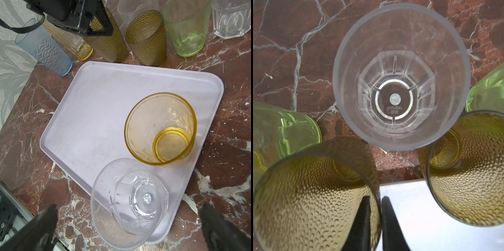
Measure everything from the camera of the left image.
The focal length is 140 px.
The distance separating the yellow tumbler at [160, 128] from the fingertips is 16.9 centimeters.
